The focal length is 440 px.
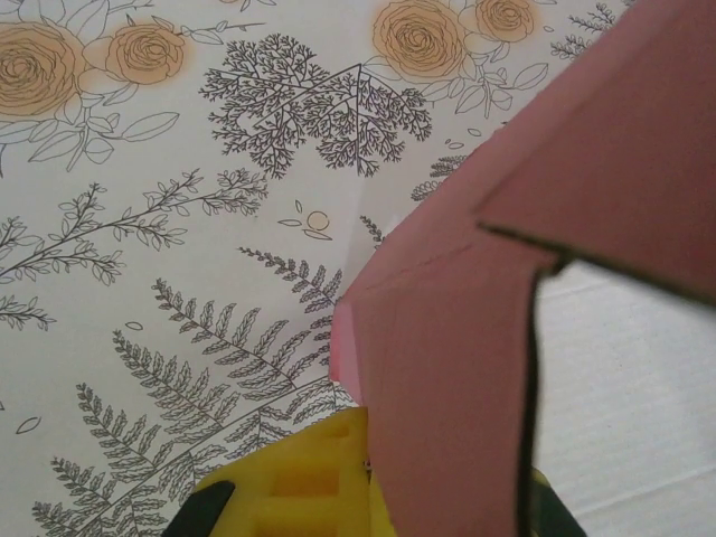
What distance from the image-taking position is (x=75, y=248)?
139mm

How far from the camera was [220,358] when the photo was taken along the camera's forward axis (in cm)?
13.7

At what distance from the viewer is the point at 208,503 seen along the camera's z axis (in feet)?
0.19

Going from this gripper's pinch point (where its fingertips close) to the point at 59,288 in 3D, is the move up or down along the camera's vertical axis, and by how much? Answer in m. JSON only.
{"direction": "up", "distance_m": 0.028}

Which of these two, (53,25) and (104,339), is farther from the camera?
(53,25)

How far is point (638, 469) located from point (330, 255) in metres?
0.13

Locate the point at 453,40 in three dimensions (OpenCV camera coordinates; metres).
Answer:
(0.038, -0.095, 0.180)

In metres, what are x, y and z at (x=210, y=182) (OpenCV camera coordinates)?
(-0.052, -0.030, 0.151)

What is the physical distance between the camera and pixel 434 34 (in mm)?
179

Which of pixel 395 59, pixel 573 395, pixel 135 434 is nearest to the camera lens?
pixel 135 434

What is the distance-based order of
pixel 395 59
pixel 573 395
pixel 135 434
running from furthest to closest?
pixel 395 59, pixel 573 395, pixel 135 434

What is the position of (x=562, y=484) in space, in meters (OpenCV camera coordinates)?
(0.066, 0.071, 0.142)

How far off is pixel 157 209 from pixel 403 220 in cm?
8.5

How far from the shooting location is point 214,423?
0.13 meters

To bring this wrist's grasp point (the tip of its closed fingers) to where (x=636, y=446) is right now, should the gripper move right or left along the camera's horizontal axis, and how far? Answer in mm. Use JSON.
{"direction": "right", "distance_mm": 93}

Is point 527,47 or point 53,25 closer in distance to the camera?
point 53,25

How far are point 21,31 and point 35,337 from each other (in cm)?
11.1

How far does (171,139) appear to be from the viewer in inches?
6.02

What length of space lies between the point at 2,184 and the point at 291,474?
141 millimetres

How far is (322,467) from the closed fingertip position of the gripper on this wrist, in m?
0.02

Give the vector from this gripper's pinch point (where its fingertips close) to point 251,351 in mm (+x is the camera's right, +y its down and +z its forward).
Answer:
(-37, -8, 46)

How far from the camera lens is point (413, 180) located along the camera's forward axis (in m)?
0.16

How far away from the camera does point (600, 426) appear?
148mm

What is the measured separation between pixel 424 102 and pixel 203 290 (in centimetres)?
10.9

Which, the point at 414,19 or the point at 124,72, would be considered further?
the point at 414,19

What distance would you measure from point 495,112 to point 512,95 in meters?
0.01

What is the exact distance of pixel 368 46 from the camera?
173mm
